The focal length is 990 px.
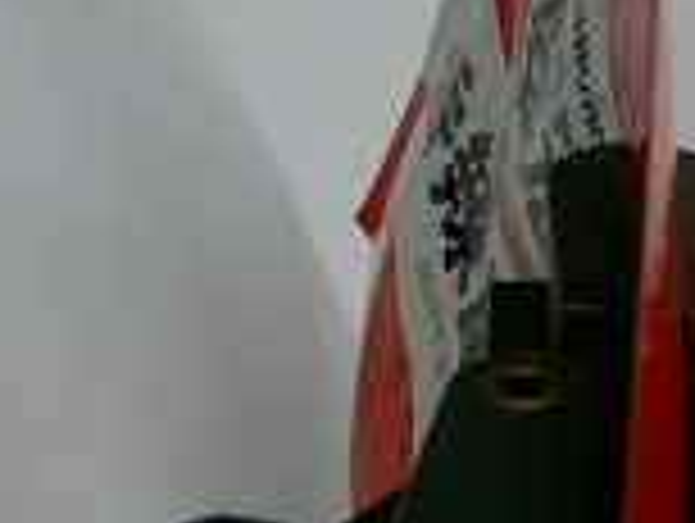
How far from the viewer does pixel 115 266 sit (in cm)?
33.8

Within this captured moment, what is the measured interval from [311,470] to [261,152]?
11.1cm

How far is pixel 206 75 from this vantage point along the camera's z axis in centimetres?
36.8

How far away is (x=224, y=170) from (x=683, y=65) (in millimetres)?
190

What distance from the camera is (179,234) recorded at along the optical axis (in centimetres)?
34.4

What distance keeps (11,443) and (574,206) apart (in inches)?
10.06

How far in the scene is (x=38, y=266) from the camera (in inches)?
13.20

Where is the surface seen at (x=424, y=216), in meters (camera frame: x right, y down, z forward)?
(0.015, -0.009, 0.191)

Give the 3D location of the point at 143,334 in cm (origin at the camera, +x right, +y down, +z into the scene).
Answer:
(-6.1, 2.2, 33.0)

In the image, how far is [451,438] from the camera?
0.225ft

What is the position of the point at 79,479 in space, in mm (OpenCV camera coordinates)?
(-74, 61, 312)

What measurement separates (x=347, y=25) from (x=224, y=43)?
0.152 ft

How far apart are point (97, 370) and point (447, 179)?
0.579ft

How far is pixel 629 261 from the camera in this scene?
0.084m

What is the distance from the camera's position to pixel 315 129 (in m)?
0.363

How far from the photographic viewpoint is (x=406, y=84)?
14.72 inches

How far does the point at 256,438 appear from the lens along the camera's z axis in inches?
12.59
